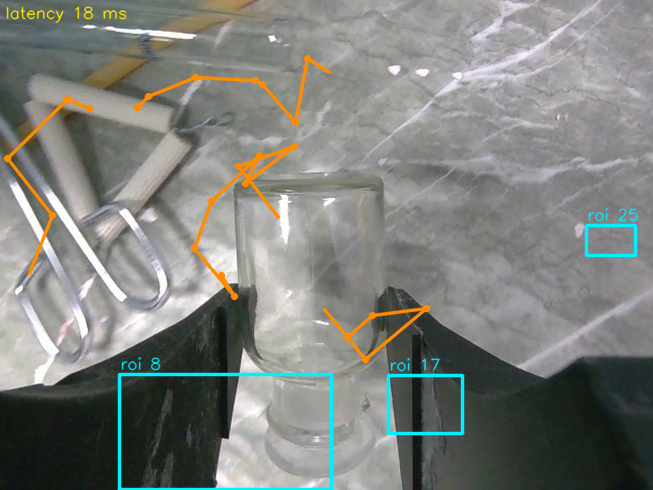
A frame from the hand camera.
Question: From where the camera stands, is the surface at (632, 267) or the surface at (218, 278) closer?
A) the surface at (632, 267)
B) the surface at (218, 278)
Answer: A

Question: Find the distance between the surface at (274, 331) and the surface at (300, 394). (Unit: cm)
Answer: 2.1 centimetres

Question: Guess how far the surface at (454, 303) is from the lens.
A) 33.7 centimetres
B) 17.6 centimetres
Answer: B

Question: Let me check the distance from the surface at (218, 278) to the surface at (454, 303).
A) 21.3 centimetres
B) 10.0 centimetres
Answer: B

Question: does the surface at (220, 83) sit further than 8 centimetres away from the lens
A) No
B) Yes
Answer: B

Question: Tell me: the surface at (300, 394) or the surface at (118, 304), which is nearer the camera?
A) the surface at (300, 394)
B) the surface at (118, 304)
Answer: A

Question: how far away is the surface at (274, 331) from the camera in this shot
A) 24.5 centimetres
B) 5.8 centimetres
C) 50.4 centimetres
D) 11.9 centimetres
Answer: D

